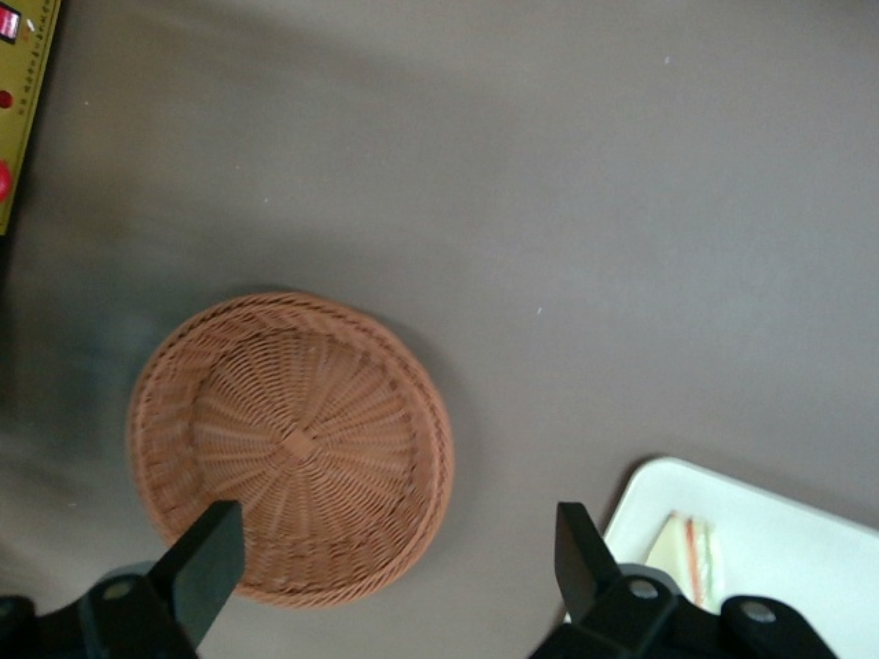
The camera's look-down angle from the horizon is 80 degrees.
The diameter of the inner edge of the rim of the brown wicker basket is 272 millimeters.
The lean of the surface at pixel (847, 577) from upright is 90 degrees.
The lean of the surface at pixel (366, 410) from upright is 88 degrees.
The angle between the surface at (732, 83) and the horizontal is 0 degrees.
